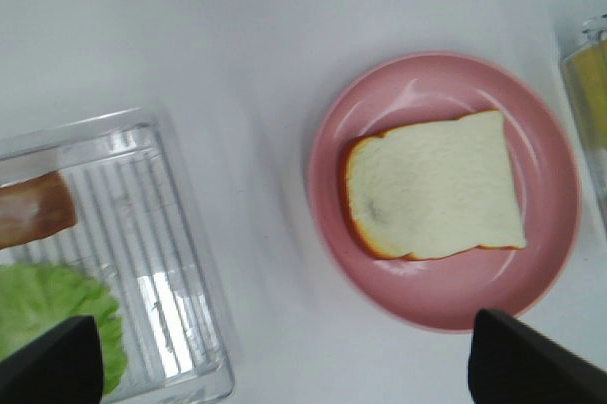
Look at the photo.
**How big is the sideways gap from the hand to the bacon strip seen at 23,212, and which way in centimetres?**
17.8 centimeters to the left

**Is the slice seen at 428,187 sitting left or right of the fingertips?**
right

**How much more must the gripper move forward for its fingers to be level with the bacon strip seen at 23,212 in centimetres?**
22.5 centimeters

